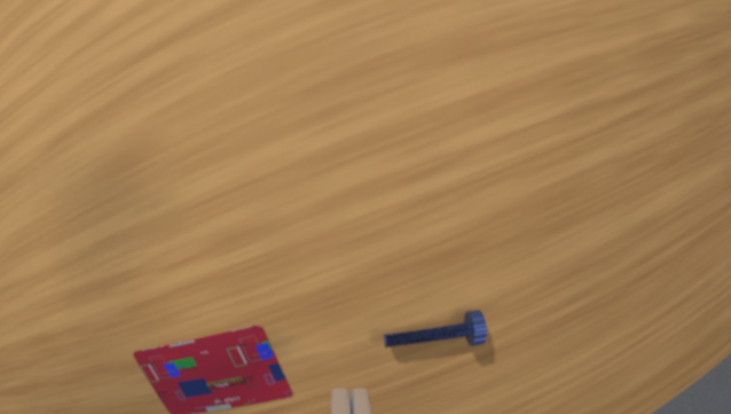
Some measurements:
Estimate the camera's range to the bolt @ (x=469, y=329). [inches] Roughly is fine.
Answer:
8
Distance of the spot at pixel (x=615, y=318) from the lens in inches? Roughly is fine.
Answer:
9
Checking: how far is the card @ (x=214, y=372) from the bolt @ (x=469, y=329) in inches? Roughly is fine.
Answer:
6
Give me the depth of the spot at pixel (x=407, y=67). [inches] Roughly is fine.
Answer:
7
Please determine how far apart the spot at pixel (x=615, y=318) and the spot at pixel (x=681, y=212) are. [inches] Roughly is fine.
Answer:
3
